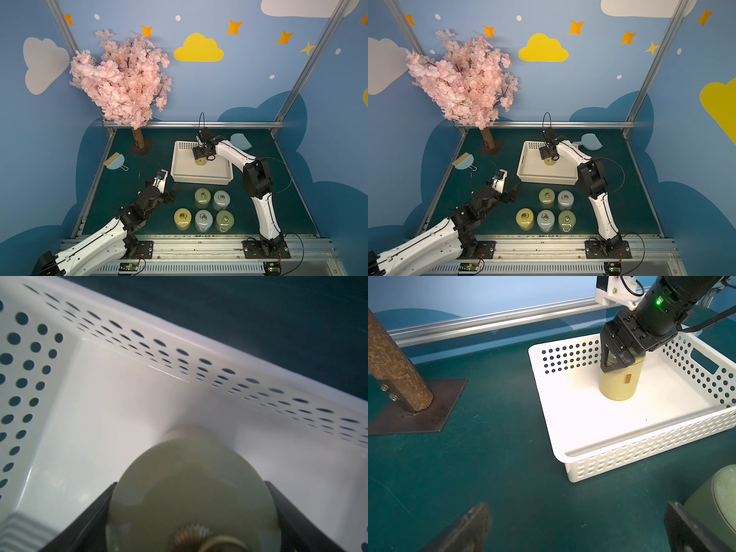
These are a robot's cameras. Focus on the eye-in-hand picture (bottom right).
What's the left-right separation from the fingertips to the white perforated basket at (645, 452) (centimeters)? 10.0 cm right
If the gripper moves 30 cm in the direction it points, is it still short of the white perforated basket at (645, 452), or not? Return a boolean. False
